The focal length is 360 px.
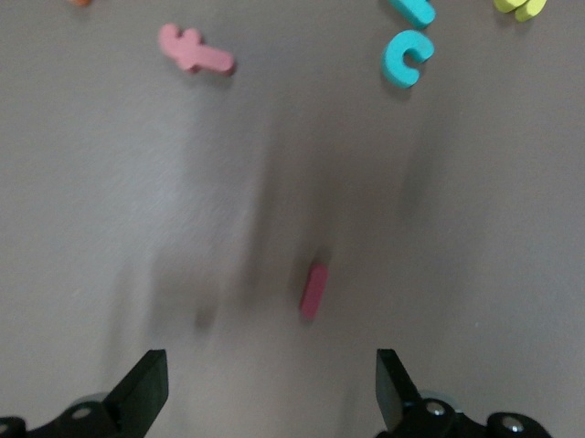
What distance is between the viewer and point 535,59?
0.606 ft

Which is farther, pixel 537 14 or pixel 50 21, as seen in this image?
pixel 537 14

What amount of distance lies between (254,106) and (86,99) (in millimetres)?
76

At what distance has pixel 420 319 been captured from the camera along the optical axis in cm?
19.7

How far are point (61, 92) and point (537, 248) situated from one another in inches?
10.17

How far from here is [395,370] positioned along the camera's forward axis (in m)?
0.128

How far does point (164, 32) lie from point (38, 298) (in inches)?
5.47

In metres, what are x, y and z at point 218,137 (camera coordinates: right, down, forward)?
(-0.037, -0.041, 0.170)

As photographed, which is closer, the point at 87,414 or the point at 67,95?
the point at 87,414

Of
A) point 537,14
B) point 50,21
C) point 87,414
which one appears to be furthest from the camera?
point 537,14

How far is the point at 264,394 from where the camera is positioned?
192 mm

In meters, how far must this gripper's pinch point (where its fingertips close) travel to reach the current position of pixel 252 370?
0.032

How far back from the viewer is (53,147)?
0.162 metres

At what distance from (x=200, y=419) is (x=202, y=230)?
103 millimetres

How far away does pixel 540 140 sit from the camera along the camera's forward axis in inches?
7.54

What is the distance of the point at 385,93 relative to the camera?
177 mm

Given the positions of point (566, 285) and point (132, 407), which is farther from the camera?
point (566, 285)

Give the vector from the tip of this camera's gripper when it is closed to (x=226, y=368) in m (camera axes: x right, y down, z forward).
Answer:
(-0.026, 0.015, 0.023)

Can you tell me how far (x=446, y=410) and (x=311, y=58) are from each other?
15.5cm

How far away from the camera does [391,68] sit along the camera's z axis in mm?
169

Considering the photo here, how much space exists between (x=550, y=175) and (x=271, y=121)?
15.7cm

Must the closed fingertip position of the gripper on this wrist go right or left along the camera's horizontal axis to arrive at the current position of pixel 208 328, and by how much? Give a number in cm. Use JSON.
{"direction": "left", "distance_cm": 3.4}

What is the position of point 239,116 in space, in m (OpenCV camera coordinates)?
(-0.027, -0.051, 0.170)

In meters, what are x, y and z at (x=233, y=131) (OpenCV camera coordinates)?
(-0.030, -0.044, 0.171)

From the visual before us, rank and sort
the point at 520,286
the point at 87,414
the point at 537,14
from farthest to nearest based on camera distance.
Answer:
the point at 520,286 → the point at 537,14 → the point at 87,414

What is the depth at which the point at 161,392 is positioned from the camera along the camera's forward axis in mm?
143

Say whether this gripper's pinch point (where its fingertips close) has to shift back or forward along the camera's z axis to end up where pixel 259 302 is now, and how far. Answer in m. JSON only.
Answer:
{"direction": "forward", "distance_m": 0.020}
